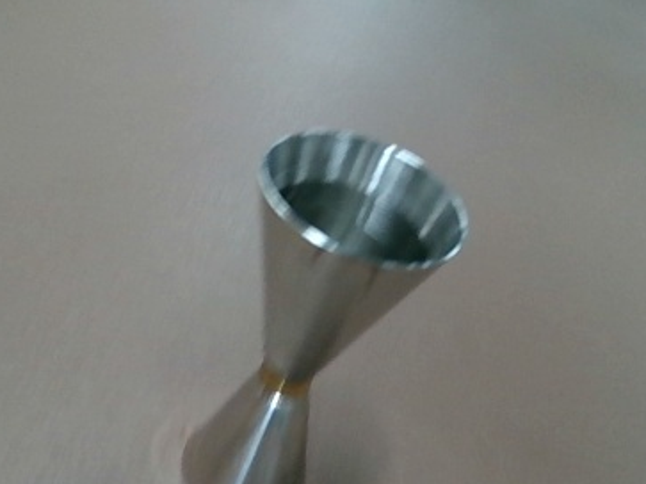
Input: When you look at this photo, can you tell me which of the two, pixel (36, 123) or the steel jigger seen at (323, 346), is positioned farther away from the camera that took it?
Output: It would be pixel (36, 123).
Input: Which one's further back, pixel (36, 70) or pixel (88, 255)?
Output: Pixel (36, 70) is more distant.
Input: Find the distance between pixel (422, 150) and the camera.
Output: The camera is 16 in from pixel (422, 150).
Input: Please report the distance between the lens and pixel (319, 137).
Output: It's roughly 6 in from the lens.
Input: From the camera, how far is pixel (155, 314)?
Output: It's roughly 10 in from the lens.
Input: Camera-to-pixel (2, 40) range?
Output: 14 in, roughly.
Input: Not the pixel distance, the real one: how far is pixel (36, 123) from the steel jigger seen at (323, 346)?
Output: About 9 in, straight-line.
